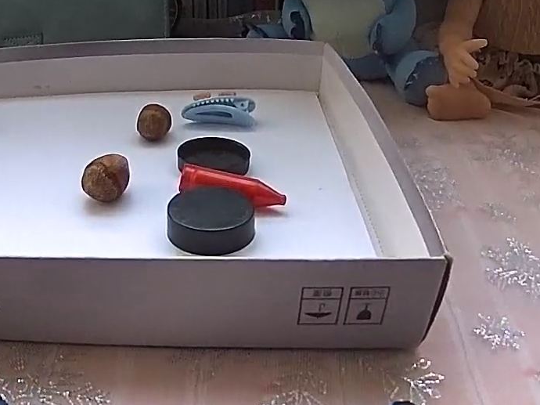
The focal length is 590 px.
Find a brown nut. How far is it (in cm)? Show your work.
Location: (107, 175)
Edge pixels: (105, 154), (105, 202)
Apparent span = 202 - 154 = 48 px
Physical span ~ 2.0 cm
Depth = focal length * physical span / apparent span = 590 * 2.0 / 48 = 24.6 cm
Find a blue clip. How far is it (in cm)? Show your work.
Location: (233, 112)
Edge pixels: (183, 108), (252, 112)
Apparent span = sqrt((252 - 183)**2 + (112 - 108)**2) = 69 px
Physical span ~ 3.7 cm
Depth = focal length * physical span / apparent span = 590 * 3.7 / 69 = 31.6 cm
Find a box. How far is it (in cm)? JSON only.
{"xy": [342, 267], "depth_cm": 15.8}
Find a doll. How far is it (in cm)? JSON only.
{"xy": [538, 5], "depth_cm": 33.0}
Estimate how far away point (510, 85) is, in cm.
35.2
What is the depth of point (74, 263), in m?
0.159
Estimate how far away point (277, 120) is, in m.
0.313
